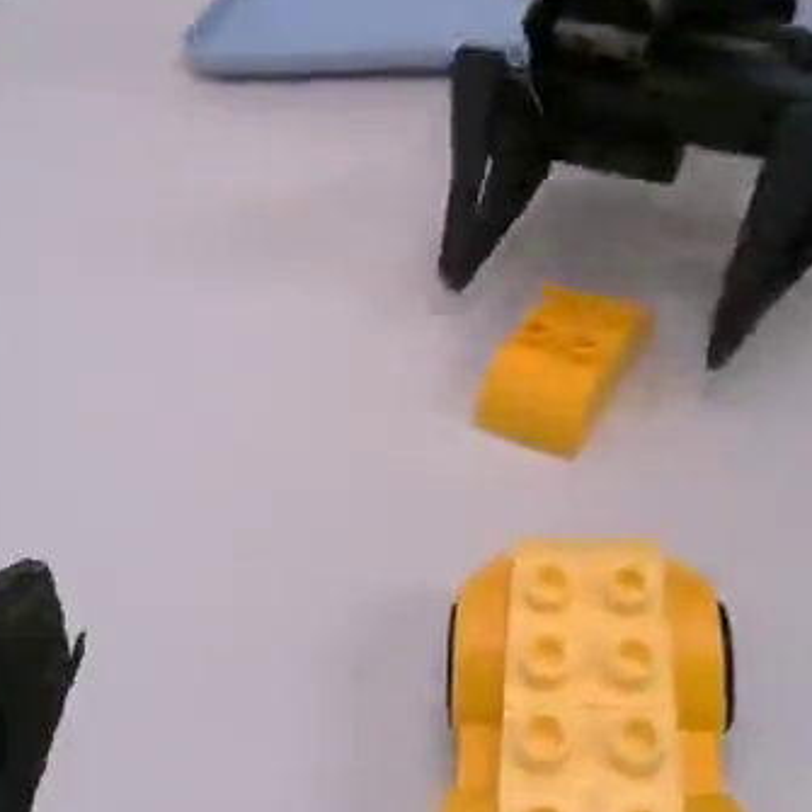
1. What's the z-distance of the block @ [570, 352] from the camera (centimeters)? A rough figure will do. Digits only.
29
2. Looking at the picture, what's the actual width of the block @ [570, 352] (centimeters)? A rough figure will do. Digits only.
3
